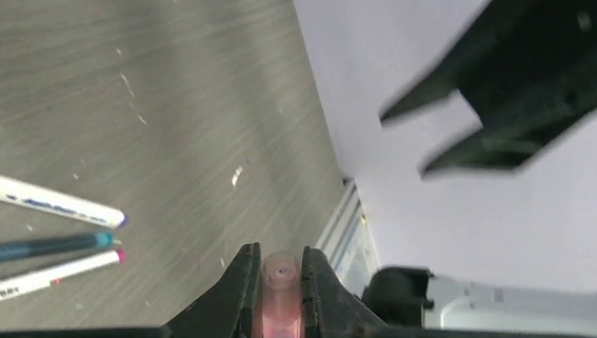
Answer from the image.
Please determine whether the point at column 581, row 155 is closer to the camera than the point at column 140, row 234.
No.

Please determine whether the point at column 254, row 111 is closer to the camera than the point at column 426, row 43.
Yes.

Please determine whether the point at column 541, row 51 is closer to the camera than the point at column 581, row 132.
Yes.

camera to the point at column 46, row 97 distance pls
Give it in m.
0.27m.

